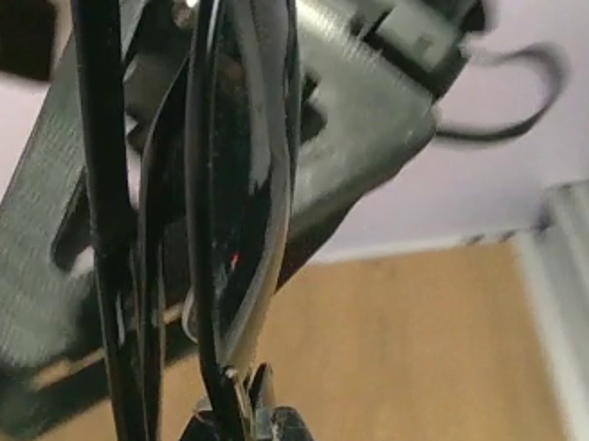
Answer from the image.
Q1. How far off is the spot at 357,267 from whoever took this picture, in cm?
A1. 68.6

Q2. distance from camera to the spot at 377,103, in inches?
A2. 4.7

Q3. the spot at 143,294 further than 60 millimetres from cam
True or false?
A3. true

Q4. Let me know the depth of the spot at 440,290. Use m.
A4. 0.634

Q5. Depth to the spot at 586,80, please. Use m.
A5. 0.646

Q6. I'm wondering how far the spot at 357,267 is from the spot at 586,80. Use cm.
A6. 26.7

